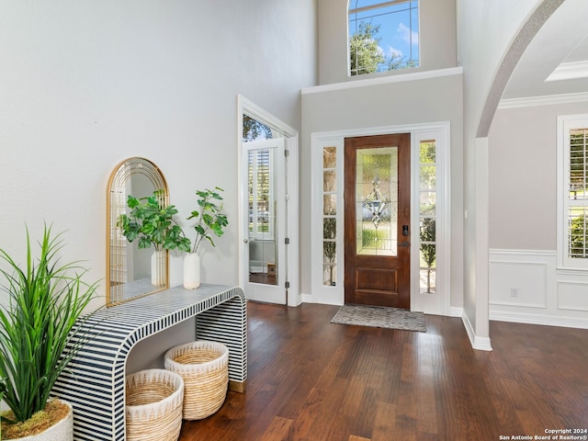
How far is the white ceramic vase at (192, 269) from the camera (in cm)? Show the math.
Opposite edges: (191, 253), (191, 289)
Real size ≈ 24.2 cm
Size in pixels = 289 − 253 = 36 px
Focal length ≈ 340 px
Depth = focal length × real size ÷ size in pixels = 340 × 24.2 ÷ 36 = 228.6 cm
